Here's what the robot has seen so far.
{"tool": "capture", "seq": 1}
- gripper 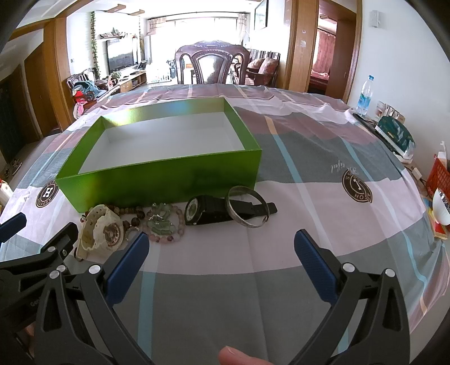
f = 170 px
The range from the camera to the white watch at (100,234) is 5.7 inches.
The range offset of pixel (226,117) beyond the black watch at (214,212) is 6.2 inches.
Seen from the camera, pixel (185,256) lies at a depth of 6.9 inches.
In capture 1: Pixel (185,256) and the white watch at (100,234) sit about 3.9 inches from each other.
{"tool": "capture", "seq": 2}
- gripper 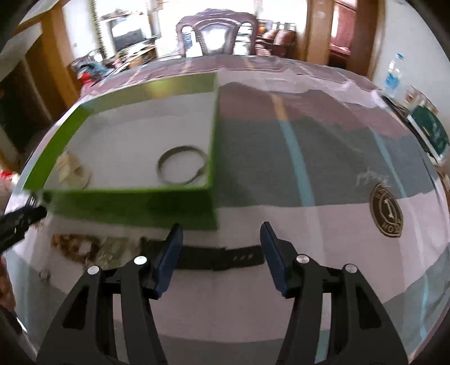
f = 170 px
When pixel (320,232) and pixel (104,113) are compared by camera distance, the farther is pixel (104,113).
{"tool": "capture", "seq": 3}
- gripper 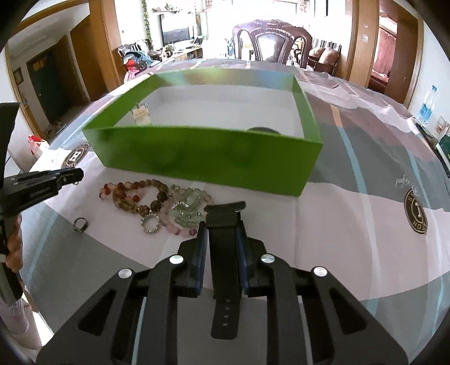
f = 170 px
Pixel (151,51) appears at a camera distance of 99.1 inches.
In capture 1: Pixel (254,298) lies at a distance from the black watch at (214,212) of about 4.1 inches.
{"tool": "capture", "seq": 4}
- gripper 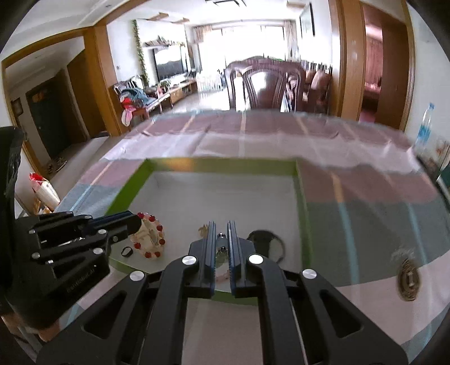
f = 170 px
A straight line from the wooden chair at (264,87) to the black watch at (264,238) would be 34.6 inches long.
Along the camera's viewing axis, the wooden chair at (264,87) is 32.6 inches out.
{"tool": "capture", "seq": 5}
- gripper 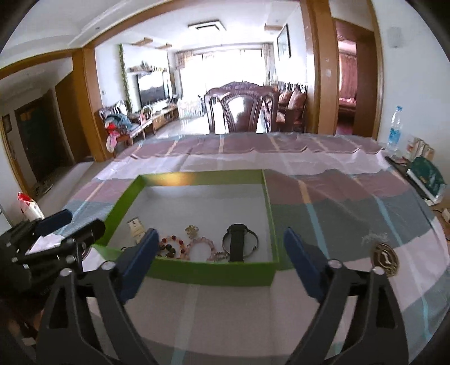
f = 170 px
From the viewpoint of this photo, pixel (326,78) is 60.9 inches away.
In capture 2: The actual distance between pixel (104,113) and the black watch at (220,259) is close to 12.7 inches.
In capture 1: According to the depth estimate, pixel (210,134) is 13.8 inches from the camera.
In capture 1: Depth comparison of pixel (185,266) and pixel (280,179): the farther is pixel (280,179).
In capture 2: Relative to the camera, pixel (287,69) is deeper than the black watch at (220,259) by 10.4 inches.
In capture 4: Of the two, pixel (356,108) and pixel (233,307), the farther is pixel (356,108).
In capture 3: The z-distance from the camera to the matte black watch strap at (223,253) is 4.3 inches.
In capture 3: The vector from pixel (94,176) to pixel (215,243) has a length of 8.8 inches.
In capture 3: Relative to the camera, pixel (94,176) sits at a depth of 8.4 inches.
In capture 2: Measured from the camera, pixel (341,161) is 8.0 inches away.
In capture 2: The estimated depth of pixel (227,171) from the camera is 8.0 inches.
